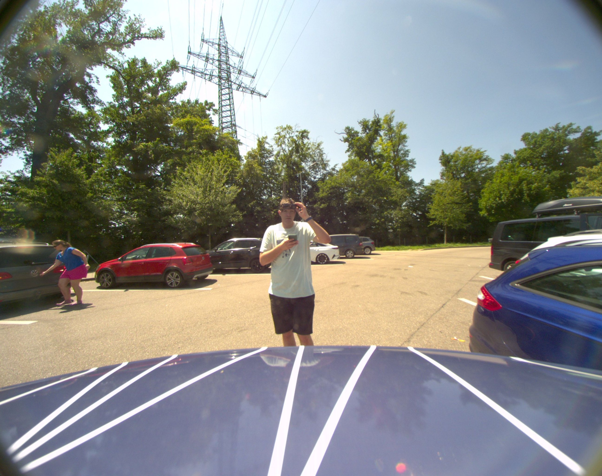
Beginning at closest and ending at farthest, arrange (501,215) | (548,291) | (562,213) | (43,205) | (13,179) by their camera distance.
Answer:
(548,291) < (562,213) < (43,205) < (13,179) < (501,215)

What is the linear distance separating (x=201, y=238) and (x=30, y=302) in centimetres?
1721

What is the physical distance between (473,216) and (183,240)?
143ft

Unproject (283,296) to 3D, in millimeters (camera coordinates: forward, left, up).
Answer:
(1976, 180, -527)

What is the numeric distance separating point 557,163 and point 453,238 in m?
33.4

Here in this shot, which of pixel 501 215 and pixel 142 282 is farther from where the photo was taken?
pixel 501 215

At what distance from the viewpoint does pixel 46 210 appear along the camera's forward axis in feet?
36.8

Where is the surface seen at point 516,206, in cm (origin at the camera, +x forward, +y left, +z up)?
(2409, -2443, 381)

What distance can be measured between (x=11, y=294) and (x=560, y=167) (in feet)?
250

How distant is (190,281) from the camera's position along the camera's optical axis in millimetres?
6914

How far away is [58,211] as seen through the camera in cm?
1135

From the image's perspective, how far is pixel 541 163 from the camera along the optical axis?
4534cm

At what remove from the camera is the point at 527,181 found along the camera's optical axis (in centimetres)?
2369

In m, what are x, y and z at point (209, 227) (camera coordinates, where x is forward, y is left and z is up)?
(17.80, 7.84, 1.09)

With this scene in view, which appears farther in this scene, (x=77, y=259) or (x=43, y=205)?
(x=43, y=205)

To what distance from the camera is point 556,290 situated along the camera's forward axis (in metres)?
1.40

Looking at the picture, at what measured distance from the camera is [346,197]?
27.0 meters

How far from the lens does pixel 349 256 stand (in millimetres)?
14593

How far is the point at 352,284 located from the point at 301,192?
77.3 ft

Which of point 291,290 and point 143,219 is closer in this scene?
point 291,290

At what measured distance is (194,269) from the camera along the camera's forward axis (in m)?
7.18

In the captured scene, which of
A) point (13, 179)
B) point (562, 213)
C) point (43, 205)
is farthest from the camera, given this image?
point (13, 179)

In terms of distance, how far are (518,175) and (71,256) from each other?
3833 cm
